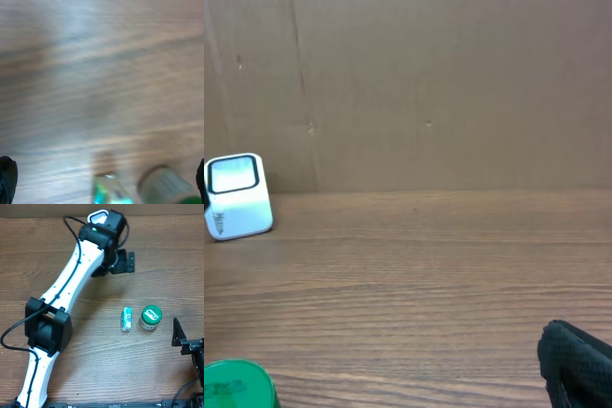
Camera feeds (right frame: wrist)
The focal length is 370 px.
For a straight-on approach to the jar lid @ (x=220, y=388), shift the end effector 82mm to the left and 109mm down.
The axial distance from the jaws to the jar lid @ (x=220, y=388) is 71mm.
